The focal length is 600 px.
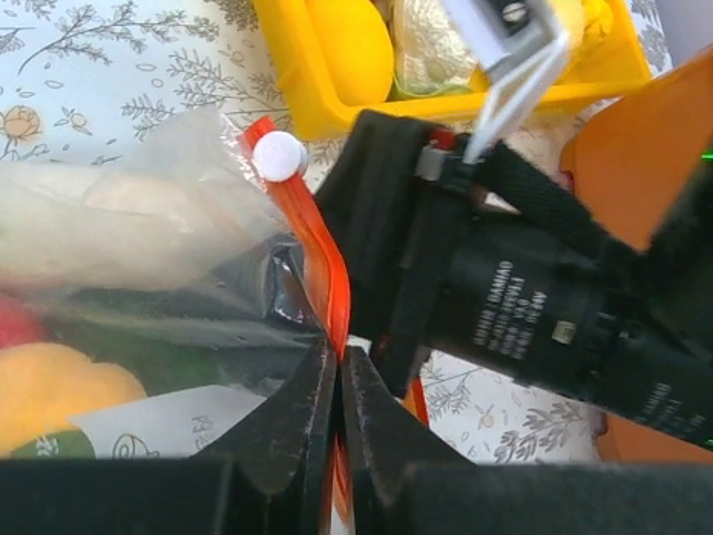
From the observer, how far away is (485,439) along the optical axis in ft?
1.442

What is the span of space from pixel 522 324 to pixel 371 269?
5.4 centimetres

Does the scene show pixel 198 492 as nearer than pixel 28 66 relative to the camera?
Yes

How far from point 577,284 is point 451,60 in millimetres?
263

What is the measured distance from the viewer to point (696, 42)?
0.755m

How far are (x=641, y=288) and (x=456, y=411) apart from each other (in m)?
0.274

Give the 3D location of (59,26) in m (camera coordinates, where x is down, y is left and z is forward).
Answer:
(-0.138, 0.171, 0.343)

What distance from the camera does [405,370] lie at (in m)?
0.188

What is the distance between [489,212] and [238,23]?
0.281m

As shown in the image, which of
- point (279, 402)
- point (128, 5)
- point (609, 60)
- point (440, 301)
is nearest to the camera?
point (279, 402)

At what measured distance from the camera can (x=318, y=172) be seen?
16.32 inches

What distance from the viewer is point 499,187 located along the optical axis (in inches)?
7.47

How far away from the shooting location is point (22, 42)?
0.330 meters

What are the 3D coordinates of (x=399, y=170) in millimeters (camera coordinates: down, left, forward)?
(-27, -12, 167)

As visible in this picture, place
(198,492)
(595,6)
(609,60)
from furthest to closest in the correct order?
(609,60) → (595,6) → (198,492)

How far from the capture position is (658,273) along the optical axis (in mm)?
163

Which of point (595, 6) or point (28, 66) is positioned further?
point (595, 6)

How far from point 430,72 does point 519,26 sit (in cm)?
23.8

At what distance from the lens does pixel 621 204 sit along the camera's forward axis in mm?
494

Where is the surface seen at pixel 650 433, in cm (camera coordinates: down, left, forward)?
(12.6, -22.4, 45.5)

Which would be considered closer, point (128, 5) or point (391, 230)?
point (391, 230)

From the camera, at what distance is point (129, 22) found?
36.7cm

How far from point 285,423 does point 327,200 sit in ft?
0.328
